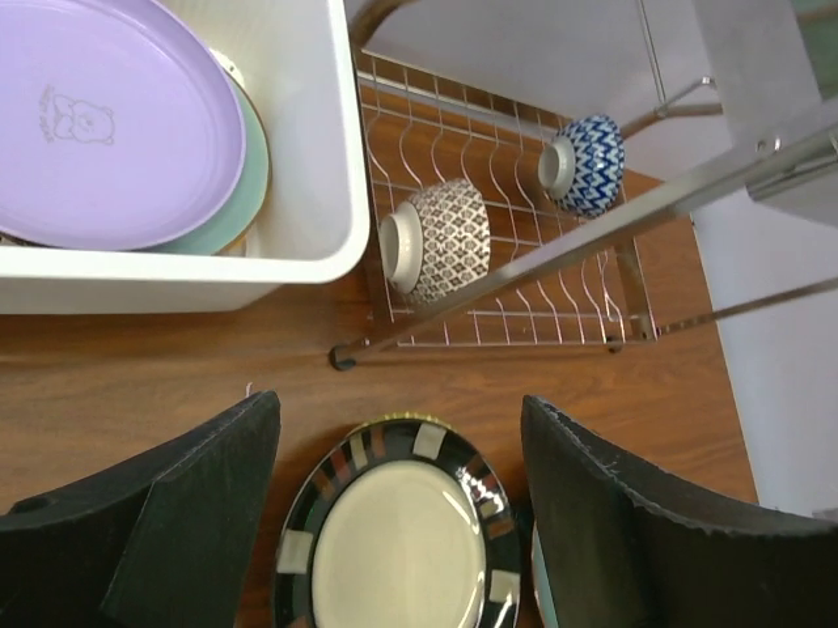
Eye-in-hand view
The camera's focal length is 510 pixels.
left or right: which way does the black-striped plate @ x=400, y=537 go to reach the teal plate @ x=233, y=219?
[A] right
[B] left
B
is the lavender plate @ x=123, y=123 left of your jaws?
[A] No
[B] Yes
B
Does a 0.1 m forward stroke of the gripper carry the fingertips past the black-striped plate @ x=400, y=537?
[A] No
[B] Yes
B
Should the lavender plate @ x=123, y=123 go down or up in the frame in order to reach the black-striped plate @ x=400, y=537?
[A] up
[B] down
B
